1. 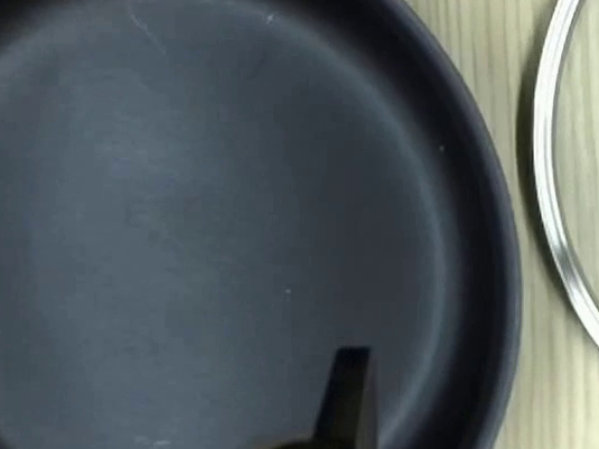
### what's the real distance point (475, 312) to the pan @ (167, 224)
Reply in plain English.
13.1 cm or so.

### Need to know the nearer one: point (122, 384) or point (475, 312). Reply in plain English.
I'd say point (475, 312).

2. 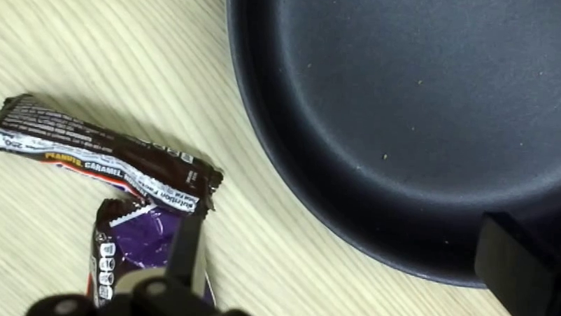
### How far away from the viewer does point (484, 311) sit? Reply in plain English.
33.7 cm, roughly.

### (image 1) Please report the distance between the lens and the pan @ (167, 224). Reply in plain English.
Looks like 34.7 cm.

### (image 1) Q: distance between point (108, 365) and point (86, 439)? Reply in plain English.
I get 3.4 cm.

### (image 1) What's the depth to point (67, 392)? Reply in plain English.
It's roughly 36.3 cm from the lens.

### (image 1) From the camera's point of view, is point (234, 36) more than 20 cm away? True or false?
true

